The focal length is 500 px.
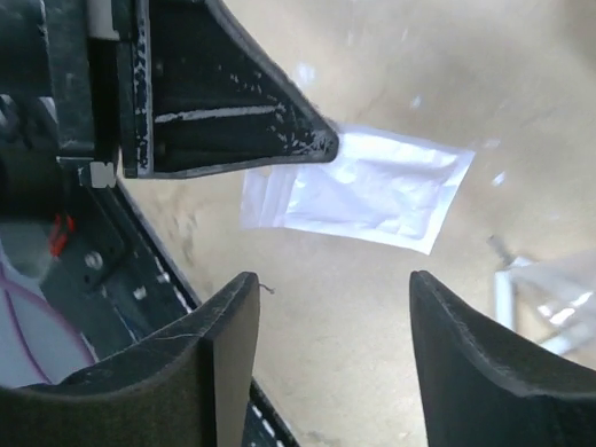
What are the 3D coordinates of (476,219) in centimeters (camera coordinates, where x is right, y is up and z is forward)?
(10.9, 0.2, 29.7)

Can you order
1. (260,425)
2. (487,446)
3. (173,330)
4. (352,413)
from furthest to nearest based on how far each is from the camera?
(260,425), (352,413), (173,330), (487,446)

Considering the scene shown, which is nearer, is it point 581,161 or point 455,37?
point 581,161

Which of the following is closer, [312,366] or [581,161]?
[581,161]

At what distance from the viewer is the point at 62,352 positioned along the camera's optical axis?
476mm

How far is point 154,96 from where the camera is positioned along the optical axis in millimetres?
173

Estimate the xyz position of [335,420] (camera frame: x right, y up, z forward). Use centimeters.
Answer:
(2.7, -14.0, 35.0)

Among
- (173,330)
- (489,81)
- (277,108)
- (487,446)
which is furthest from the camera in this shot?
(489,81)

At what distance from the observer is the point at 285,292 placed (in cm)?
36.4

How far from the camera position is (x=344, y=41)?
33.4 centimetres

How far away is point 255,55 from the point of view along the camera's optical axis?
0.600 feet

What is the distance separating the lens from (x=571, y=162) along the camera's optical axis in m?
0.270

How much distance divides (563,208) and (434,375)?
213mm

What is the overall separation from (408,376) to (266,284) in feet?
0.398

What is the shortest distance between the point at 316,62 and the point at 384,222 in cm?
15.3

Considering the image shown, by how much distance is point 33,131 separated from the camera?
472 mm

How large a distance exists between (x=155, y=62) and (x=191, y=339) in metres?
0.111

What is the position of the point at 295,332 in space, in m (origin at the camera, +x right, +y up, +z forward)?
(-0.001, -0.079, 0.362)

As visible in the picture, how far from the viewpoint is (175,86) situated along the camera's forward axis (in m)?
0.180

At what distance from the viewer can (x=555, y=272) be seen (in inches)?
10.77

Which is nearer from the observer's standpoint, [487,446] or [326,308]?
[487,446]

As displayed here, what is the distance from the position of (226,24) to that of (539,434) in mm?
159

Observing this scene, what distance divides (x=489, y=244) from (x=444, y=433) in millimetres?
218
